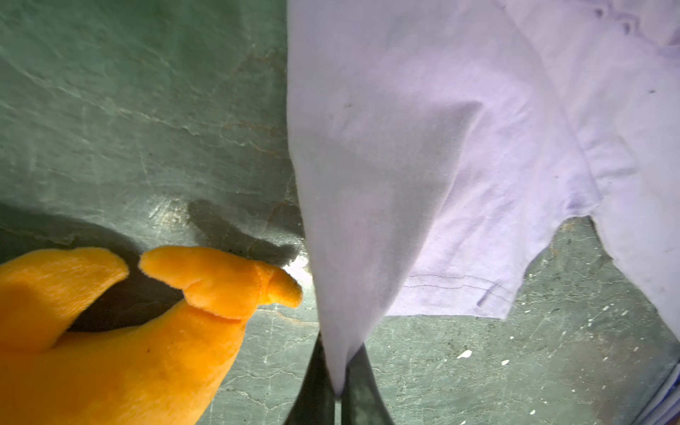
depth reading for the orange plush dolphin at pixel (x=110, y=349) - 0.089 metres
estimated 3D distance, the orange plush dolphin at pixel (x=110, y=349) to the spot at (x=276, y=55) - 0.123 metres
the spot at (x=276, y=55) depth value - 0.096 metres
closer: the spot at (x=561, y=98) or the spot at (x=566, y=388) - The spot at (x=561, y=98)
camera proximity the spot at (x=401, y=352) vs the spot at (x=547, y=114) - The spot at (x=547, y=114)
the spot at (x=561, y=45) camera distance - 0.118 metres
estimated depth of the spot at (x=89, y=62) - 0.083 metres
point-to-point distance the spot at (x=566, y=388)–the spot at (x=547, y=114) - 0.297 metres
